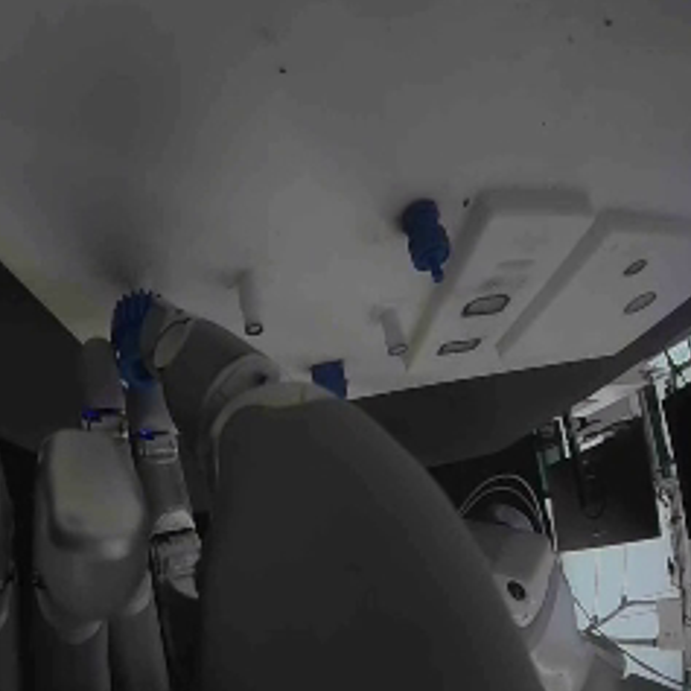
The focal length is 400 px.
> Which lies at a shorter distance from the camera: the point at (284, 135) or the point at (459, 430)? Reply in plain English.
I'd say the point at (284, 135).
> How much depth separates the point at (290, 330) from the point at (470, 368)? Reply in plain English.
Depth difference is 10 cm.
> Which is closest to the camera between the point at (514, 118) and the point at (147, 65)? Reply in plain English.
It's the point at (147, 65).
